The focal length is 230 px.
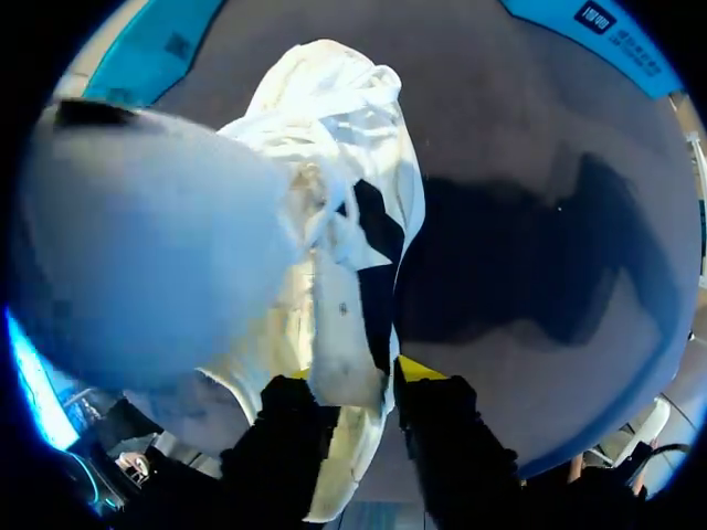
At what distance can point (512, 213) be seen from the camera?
0.14m

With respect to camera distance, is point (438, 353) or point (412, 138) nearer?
point (412, 138)

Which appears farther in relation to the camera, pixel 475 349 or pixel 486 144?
pixel 475 349

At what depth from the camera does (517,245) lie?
14.8 cm

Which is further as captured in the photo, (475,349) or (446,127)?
(475,349)

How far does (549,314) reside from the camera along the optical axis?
152mm

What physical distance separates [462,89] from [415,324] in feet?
0.62

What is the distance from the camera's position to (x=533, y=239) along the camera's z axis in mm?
145

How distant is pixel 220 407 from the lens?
0.726 ft

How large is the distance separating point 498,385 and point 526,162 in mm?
190

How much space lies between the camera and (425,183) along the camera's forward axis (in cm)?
14.9

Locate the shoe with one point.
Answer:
(333, 133)

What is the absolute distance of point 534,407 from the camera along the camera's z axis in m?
0.17

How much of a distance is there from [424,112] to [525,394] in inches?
10.46

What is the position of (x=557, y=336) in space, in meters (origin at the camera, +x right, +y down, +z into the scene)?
(0.171, 0.059, 0.154)

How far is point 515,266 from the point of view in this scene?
0.495 ft

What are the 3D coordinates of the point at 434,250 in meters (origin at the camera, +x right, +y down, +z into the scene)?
(0.045, -0.015, 0.157)

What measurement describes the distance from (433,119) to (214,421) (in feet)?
1.44
